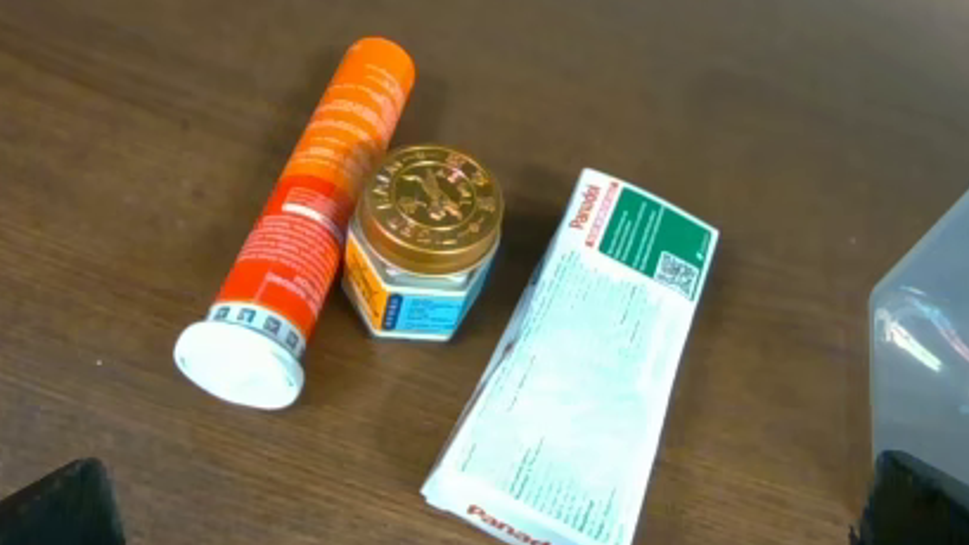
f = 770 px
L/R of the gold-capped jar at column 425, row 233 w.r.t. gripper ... left
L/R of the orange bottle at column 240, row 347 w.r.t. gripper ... left
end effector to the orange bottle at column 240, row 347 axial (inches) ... 3.6
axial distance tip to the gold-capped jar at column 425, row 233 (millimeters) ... 112
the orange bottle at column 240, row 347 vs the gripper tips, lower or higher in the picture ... higher
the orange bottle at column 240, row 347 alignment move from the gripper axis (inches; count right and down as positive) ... [-2.6, 1.6]
